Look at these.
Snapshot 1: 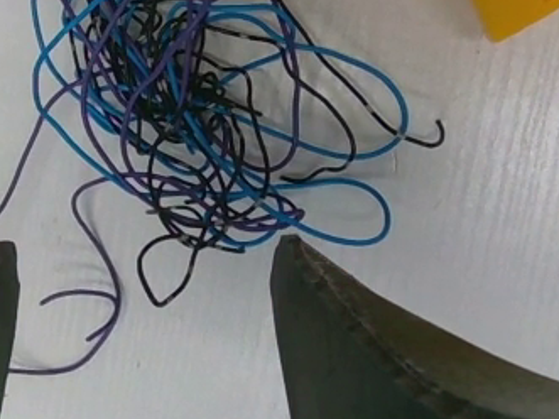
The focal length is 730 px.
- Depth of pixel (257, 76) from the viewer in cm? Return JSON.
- {"answer_cm": 25.7}
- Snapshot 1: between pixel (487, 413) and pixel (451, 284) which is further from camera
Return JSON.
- {"answer": "pixel (451, 284)"}
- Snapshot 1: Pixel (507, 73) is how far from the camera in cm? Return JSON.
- {"answer_cm": 24.4}
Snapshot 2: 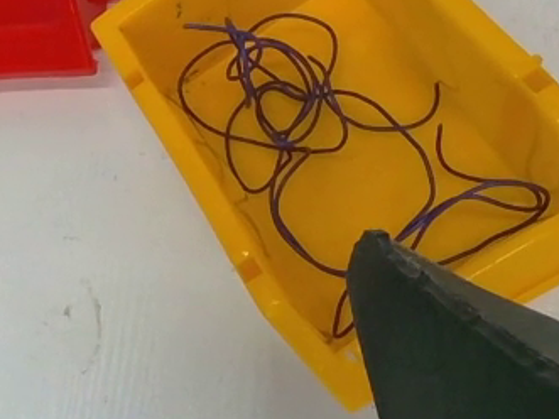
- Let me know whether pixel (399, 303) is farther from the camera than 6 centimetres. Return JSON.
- {"answer": true}
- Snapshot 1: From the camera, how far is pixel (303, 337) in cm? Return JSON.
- {"answer_cm": 12.3}
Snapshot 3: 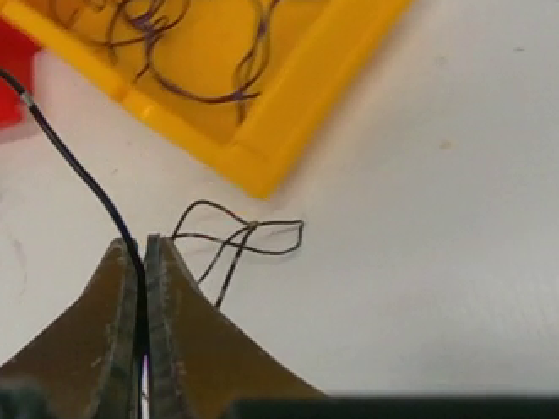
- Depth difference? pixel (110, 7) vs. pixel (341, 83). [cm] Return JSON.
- {"answer_cm": 6.6}
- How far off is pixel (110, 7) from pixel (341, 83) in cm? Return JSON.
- {"answer_cm": 14.7}
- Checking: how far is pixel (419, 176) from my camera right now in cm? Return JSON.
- {"answer_cm": 33.3}
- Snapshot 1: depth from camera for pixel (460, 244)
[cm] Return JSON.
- {"answer_cm": 25.6}
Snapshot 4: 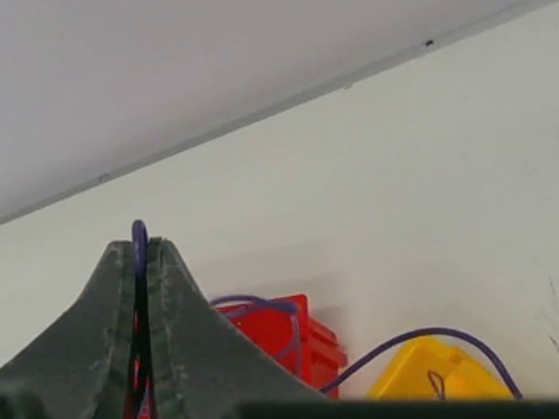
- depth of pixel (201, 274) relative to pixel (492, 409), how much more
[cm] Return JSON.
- {"answer_cm": 69.9}
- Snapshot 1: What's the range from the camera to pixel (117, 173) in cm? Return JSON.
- {"answer_cm": 26.2}
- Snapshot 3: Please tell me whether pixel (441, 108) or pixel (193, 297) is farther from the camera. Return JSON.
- {"answer": "pixel (441, 108)"}
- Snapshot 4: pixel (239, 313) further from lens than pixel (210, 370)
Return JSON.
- {"answer": true}
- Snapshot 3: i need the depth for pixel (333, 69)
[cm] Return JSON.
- {"answer_cm": 31.6}
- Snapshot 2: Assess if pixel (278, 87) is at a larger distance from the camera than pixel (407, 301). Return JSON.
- {"answer": true}
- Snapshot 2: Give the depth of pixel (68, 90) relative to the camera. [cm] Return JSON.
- {"answer_cm": 37.6}
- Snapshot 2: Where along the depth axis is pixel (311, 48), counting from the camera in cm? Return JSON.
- {"answer_cm": 35.0}
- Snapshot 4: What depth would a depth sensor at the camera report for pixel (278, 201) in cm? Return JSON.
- {"answer_cm": 72.9}
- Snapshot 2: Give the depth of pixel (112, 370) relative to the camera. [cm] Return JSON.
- {"answer_cm": 33.8}
